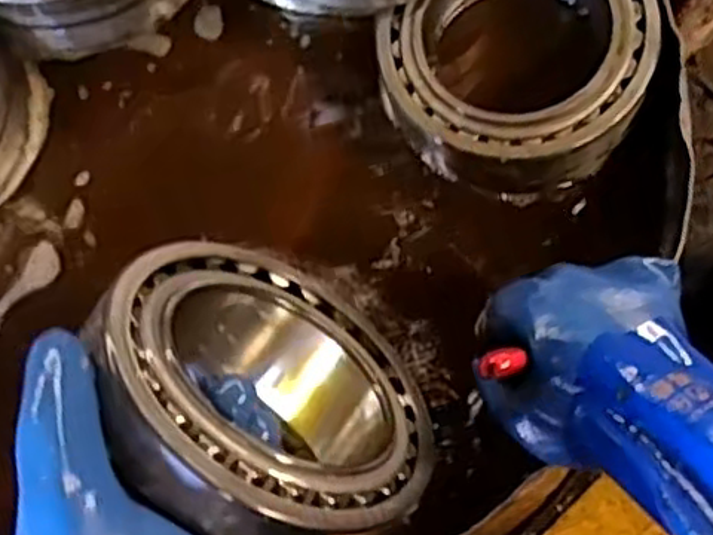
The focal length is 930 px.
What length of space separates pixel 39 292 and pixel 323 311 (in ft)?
0.570

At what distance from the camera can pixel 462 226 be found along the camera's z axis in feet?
1.808

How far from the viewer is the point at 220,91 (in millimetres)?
590

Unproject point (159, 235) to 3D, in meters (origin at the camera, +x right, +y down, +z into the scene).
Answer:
(-0.111, -0.016, 0.561)

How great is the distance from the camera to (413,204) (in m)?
0.556

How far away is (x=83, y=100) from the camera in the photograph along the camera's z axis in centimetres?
59.0

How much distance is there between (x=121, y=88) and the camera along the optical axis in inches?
23.21

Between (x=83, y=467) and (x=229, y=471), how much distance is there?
51mm

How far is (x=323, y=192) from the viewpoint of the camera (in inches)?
22.36

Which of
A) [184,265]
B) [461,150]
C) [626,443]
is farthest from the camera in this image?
[461,150]

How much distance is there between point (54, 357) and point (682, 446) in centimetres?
25.1

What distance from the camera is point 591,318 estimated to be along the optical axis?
1.420 ft

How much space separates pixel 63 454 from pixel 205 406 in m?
0.055

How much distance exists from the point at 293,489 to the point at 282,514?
1.1cm

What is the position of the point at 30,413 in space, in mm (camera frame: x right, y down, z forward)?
(-114, 53, 345)

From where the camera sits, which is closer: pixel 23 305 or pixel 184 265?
pixel 184 265

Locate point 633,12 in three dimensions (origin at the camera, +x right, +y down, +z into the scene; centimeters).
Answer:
(15.9, -14.4, 52.6)

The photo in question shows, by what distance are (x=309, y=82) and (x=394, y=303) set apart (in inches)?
5.90

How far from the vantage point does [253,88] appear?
0.588m

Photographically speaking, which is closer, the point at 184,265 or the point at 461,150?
the point at 184,265

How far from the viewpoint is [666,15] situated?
518 mm

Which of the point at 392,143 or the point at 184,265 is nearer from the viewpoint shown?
the point at 184,265

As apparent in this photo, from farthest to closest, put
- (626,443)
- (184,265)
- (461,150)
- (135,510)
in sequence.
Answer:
(461,150) → (184,265) → (626,443) → (135,510)
